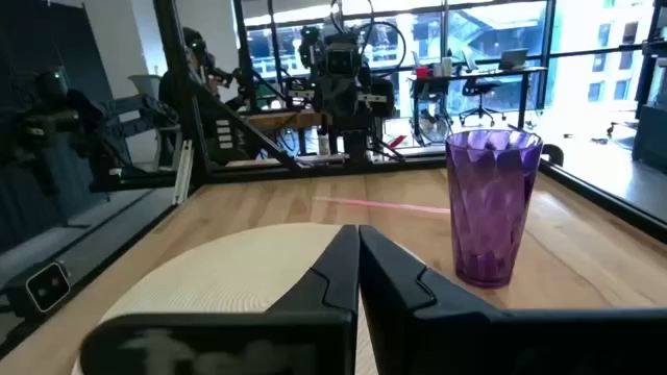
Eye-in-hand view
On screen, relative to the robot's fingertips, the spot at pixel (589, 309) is lower.
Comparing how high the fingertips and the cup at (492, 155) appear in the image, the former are lower.
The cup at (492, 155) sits 0.24 m from the gripper's fingertips.
